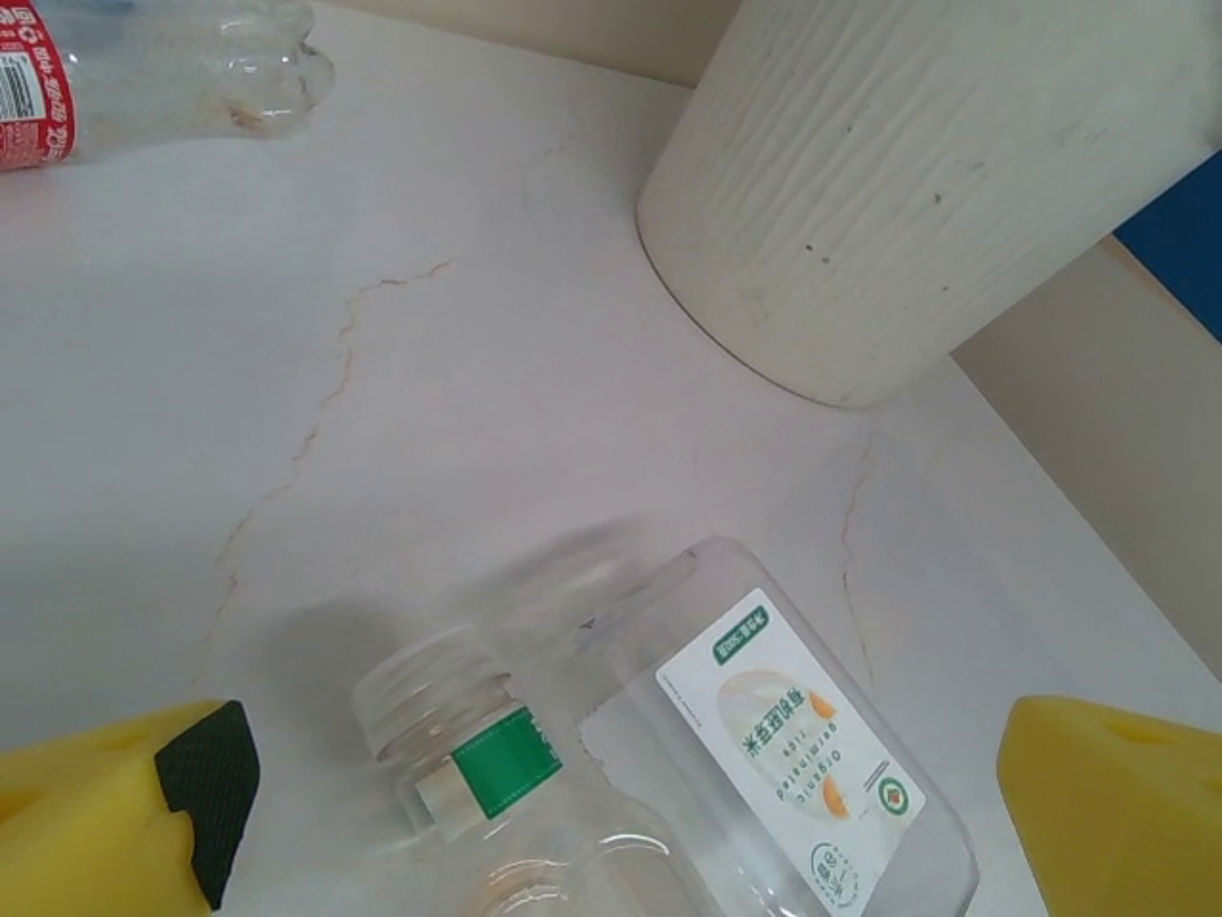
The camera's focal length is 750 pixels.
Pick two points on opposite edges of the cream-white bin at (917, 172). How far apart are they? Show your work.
True size ≈ 26.2 cm
Edges: (638, 203), (1148, 203)
Apparent size = 1148 - 638 = 510 px
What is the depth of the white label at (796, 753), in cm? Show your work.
True size ≈ 8.6 cm
Edges: (701, 634), (887, 867)
Apparent size = √((887 - 701)² + (867 - 634)²) = 298 px
Distance from the camera = focal length · true size / apparent size = 750 · 8.6 / 298 = 21.6 cm
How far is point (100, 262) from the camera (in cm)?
26.7
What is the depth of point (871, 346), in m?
0.412
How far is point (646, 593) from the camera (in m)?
0.240
